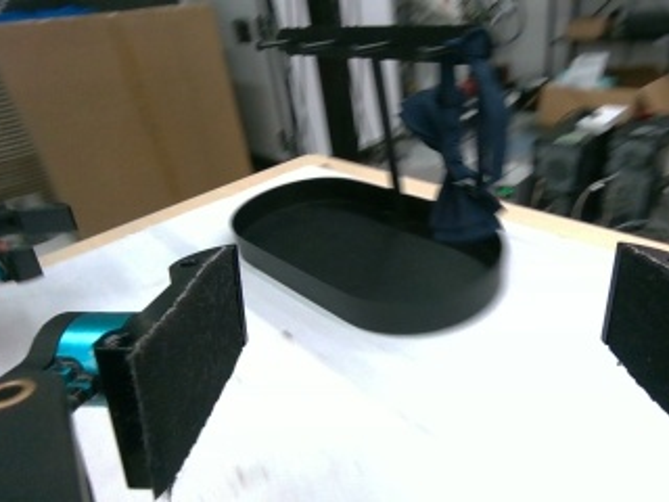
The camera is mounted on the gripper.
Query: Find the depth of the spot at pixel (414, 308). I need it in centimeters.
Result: 30.7
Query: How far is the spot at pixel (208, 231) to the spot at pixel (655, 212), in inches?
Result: 66.7
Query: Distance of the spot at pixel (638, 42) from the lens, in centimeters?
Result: 234.5
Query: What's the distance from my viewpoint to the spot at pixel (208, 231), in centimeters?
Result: 53.6
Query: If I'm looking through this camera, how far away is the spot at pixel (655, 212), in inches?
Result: 62.0
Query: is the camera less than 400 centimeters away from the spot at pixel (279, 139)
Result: yep
